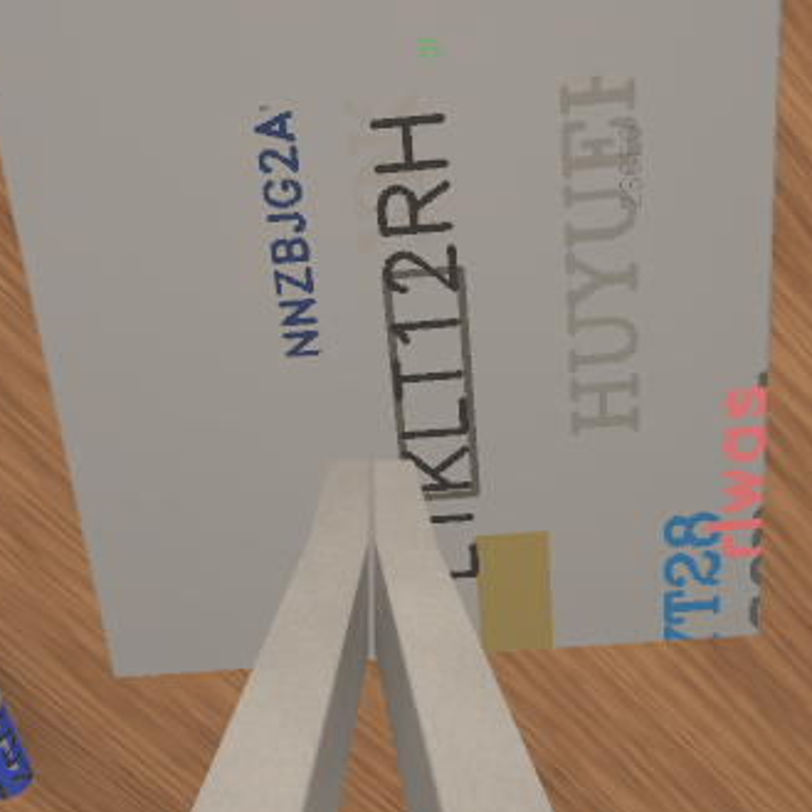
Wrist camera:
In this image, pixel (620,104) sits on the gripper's right.
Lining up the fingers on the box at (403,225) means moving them 7 mm to the right and 24 mm up.
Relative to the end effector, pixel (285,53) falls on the left.
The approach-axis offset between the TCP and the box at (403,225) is 69 mm.
